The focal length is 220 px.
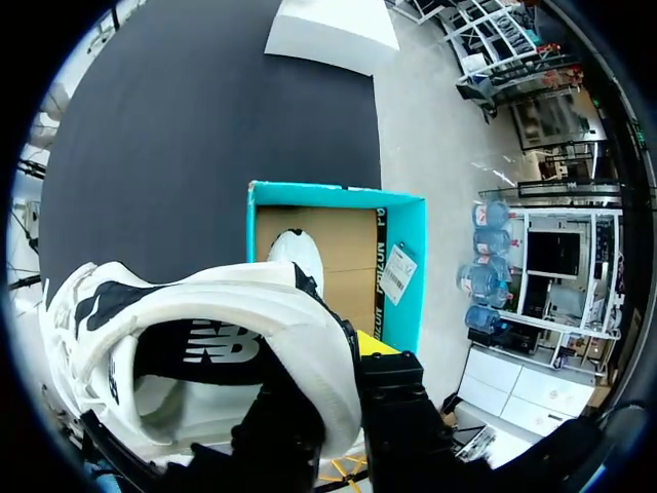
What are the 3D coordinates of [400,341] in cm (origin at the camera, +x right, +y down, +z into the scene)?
(11.9, 18.6, 41.5)

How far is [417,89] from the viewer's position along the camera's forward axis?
62.15 inches

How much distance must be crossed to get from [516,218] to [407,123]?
1746 millimetres

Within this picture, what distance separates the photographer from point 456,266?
1.89 meters

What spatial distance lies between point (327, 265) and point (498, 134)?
385.2 centimetres

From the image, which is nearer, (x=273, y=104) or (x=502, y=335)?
(x=273, y=104)

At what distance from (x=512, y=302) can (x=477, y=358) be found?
0.84 m

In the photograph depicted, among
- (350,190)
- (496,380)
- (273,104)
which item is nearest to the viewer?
(350,190)

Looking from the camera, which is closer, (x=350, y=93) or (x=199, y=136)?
(x=199, y=136)

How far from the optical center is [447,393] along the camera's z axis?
2155mm

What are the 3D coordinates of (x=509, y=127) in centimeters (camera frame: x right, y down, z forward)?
(332.2, -250.8, 280.9)

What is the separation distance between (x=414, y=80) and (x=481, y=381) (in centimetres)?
353.9

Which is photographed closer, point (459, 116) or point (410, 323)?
point (410, 323)

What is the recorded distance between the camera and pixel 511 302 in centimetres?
188.1

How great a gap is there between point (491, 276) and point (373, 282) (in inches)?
67.17

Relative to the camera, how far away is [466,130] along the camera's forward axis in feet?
6.48

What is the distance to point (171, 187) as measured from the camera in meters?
0.29

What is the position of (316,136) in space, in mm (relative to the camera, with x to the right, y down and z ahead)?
(-59, -252, 416)

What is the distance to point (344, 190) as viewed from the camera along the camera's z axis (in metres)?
0.29

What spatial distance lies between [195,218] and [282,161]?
201mm

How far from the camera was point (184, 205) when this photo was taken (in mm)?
309

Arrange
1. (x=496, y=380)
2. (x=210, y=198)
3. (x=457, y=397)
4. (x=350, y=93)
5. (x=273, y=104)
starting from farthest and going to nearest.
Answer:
(x=457, y=397), (x=496, y=380), (x=350, y=93), (x=273, y=104), (x=210, y=198)

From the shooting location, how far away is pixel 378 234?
0.48 m
